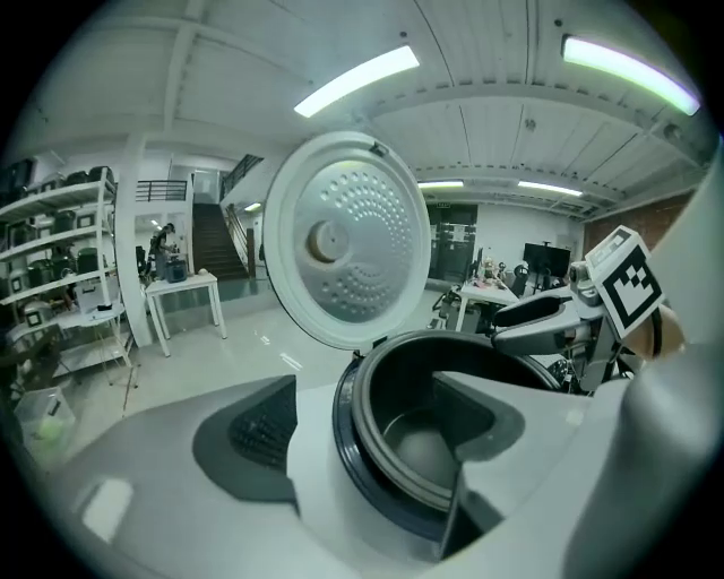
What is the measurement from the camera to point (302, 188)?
137 mm

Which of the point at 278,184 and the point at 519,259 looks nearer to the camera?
the point at 278,184

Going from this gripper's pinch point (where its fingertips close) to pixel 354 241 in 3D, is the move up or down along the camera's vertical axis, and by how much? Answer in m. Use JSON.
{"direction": "up", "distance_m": 0.113}

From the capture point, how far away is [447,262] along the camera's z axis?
4714 millimetres

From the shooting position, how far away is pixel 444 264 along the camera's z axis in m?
4.770

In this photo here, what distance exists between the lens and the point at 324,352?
5.920ft

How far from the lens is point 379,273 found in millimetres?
234

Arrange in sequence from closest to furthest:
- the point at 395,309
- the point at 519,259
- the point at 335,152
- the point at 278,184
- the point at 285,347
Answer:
the point at 278,184, the point at 335,152, the point at 395,309, the point at 285,347, the point at 519,259

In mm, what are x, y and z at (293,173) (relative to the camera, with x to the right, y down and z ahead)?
(-60, -102, 123)

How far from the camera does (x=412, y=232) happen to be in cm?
27.0

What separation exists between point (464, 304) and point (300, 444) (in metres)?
1.881

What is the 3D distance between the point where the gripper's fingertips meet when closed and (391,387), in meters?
0.144

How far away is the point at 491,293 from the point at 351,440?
209.2cm

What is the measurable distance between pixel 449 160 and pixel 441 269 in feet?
9.977

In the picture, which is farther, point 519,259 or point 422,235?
point 519,259

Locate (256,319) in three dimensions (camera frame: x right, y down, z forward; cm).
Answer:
(-165.6, 41.9, 236.5)

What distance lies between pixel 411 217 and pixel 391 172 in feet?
0.259

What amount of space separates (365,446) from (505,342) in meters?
0.174

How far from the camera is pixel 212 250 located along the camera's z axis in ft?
12.005

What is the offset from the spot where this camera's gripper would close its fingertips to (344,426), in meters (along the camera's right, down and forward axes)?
(-0.024, 0.056, 0.007)

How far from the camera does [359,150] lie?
0.167m

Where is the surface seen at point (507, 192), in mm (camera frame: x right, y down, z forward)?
(3168, -2204, 2790)

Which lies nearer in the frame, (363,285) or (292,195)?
(292,195)

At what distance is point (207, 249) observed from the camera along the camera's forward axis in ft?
11.711

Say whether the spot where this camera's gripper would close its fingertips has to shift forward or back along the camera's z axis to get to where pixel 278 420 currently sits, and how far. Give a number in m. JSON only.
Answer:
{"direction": "back", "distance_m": 0.046}

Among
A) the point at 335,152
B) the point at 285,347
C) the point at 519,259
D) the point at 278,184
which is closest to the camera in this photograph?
the point at 278,184

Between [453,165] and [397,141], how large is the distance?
1306mm
